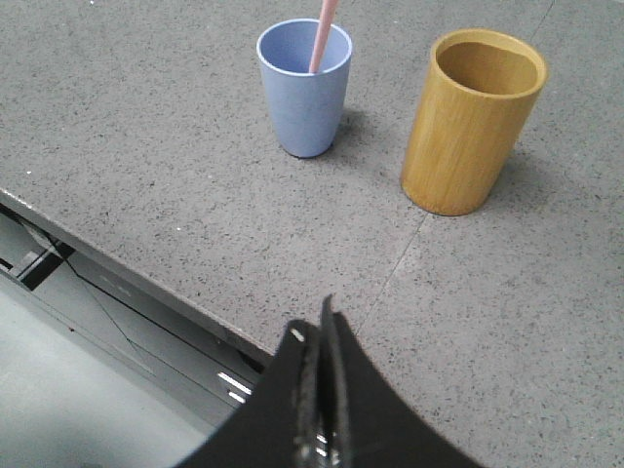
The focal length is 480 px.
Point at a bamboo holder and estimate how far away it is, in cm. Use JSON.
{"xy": [486, 77], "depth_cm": 38.8}
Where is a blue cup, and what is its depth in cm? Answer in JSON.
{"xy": [306, 101], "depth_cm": 39.3}
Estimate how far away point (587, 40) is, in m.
0.58
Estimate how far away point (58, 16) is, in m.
0.61
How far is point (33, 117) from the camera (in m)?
0.50
